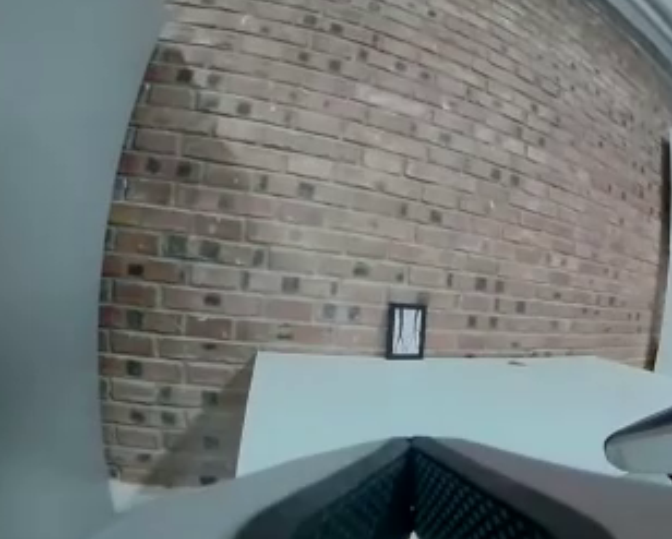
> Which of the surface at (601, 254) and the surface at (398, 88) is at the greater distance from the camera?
That's the surface at (601, 254).
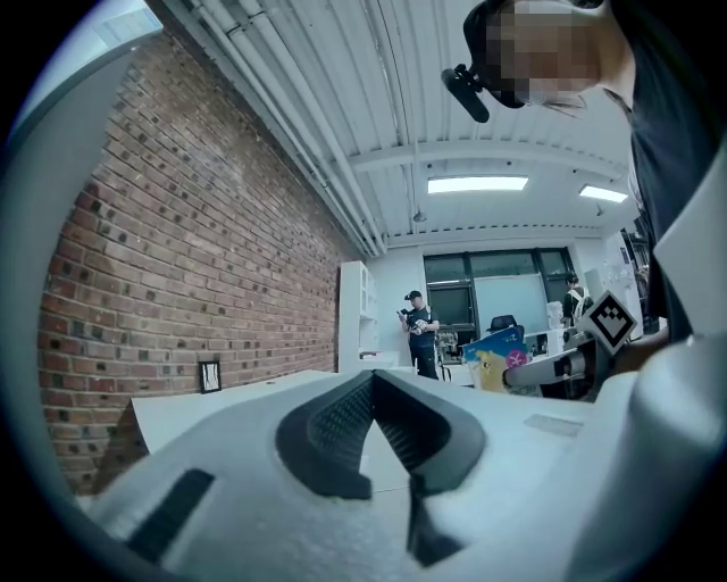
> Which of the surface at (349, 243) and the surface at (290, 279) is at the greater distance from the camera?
That's the surface at (349, 243).
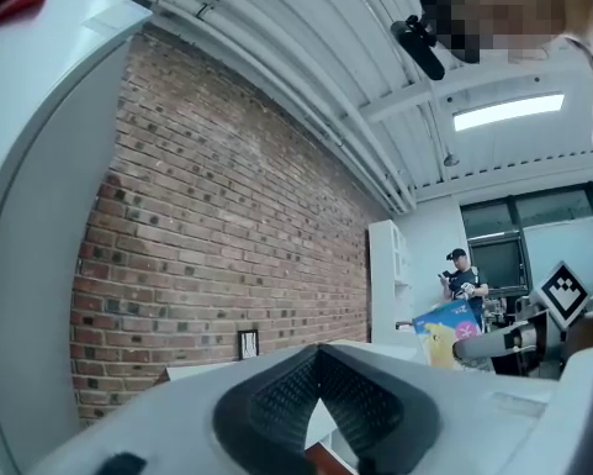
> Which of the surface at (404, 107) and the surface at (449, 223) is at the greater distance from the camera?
That's the surface at (449, 223).
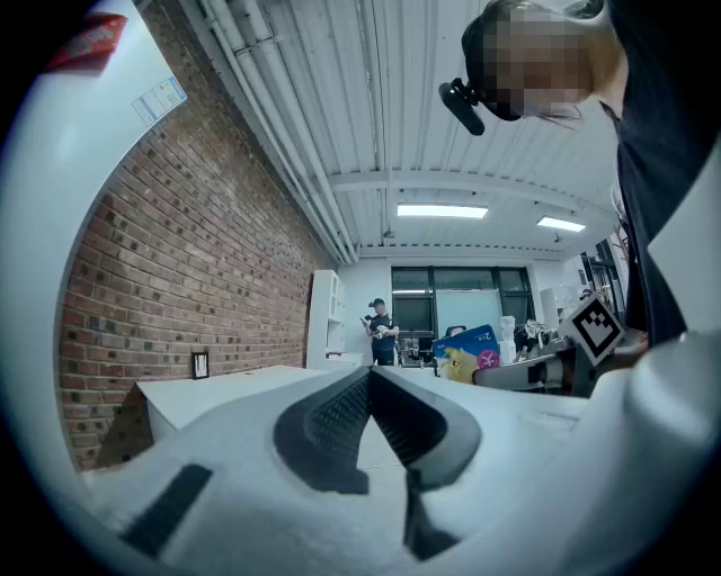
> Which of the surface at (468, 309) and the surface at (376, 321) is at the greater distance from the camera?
That's the surface at (468, 309).
